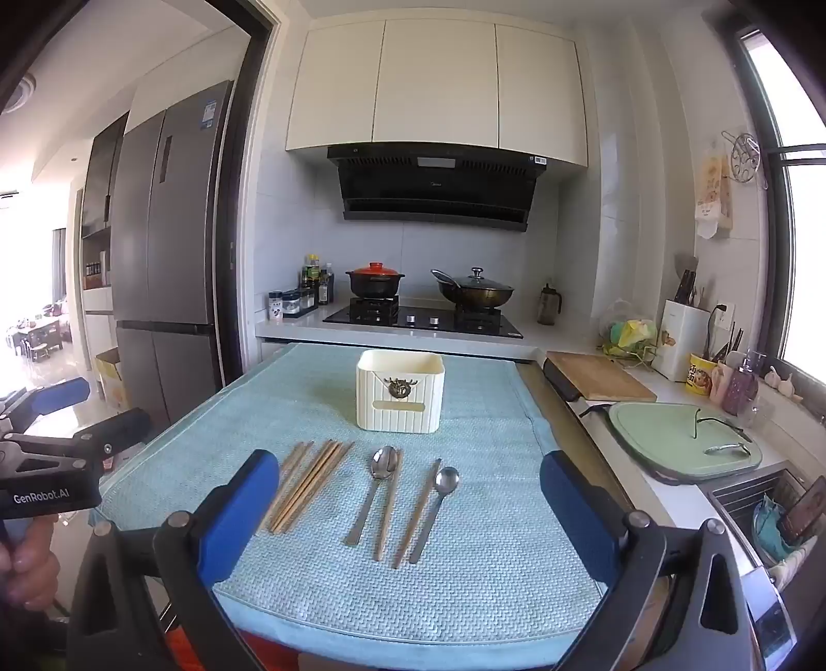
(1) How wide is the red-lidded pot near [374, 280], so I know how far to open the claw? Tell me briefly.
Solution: Looks like 202 millimeters.
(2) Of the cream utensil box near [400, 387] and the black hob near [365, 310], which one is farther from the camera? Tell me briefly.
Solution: The black hob is more distant.
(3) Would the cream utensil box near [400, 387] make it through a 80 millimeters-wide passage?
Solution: no
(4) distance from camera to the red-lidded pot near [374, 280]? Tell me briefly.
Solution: Close to 1236 millimeters.
